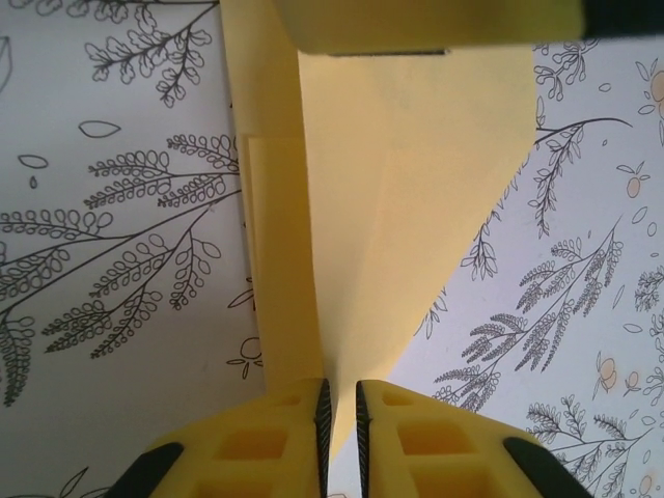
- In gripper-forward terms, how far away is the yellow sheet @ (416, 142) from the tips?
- 1.7in
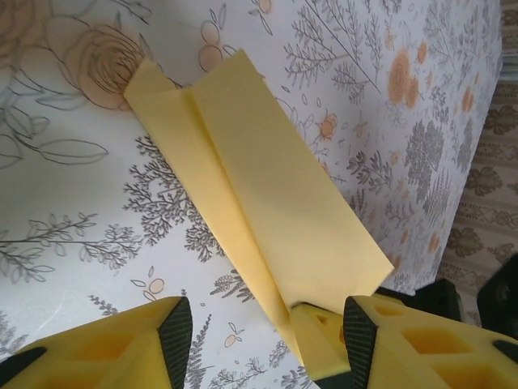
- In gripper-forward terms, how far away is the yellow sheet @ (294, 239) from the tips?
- 2.0in
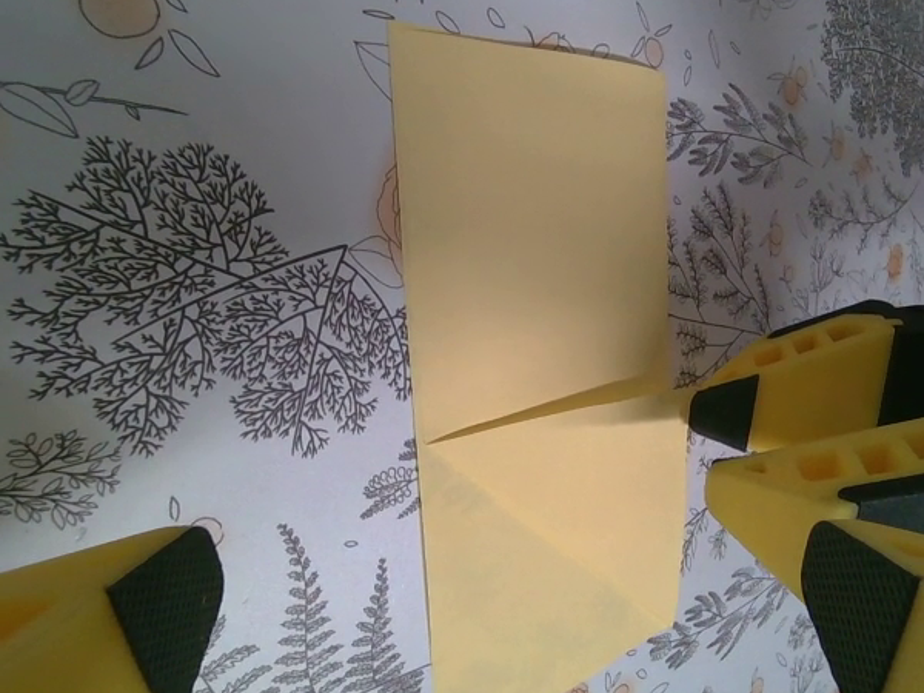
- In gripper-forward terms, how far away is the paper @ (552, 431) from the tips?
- 3.1in
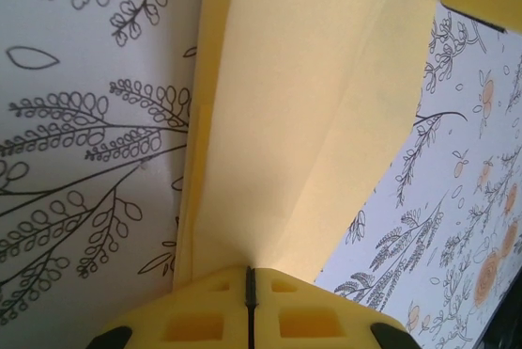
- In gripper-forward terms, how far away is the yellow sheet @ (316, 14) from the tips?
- 1.0in
